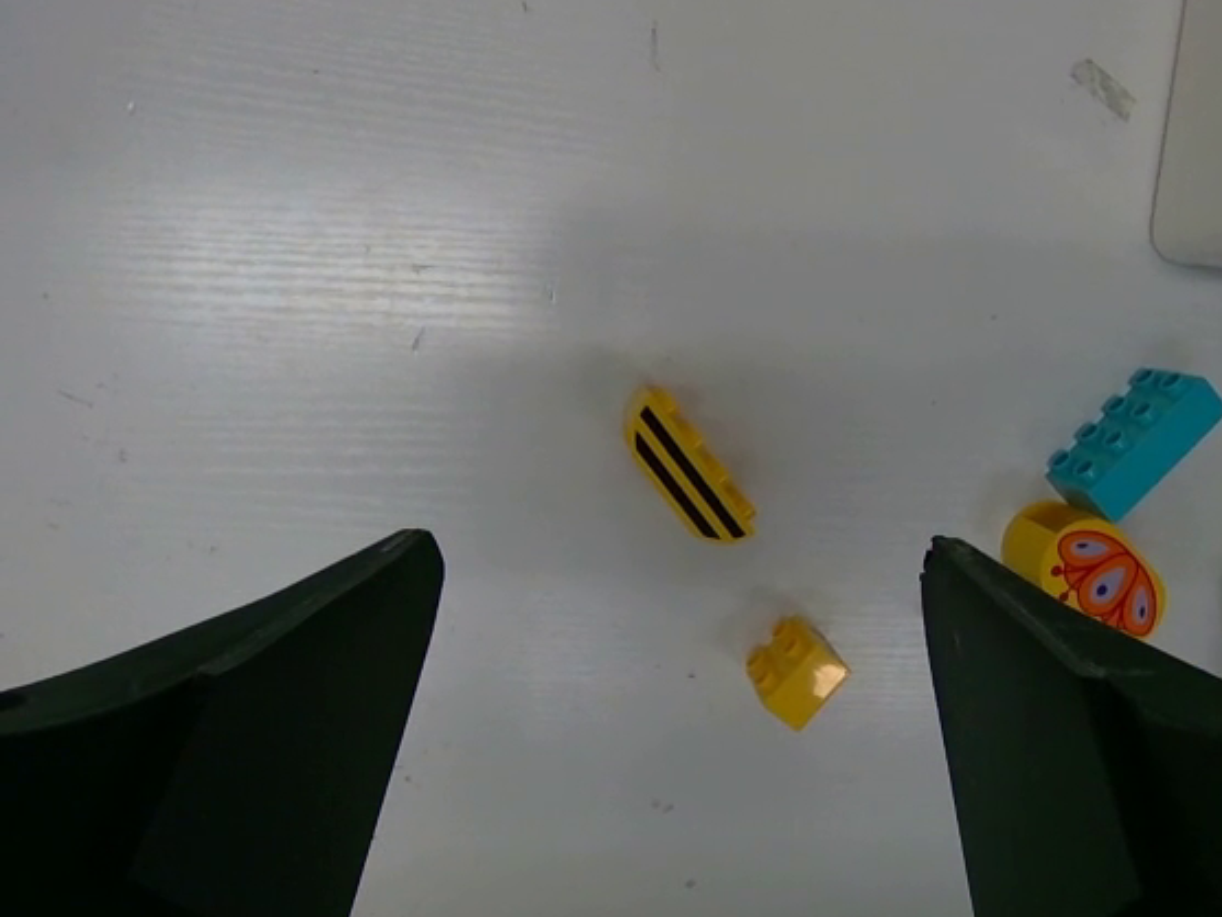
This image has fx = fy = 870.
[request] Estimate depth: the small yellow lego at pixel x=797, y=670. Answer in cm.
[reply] 32.2 centimeters
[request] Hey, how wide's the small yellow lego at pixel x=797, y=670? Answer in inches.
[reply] 1.3 inches
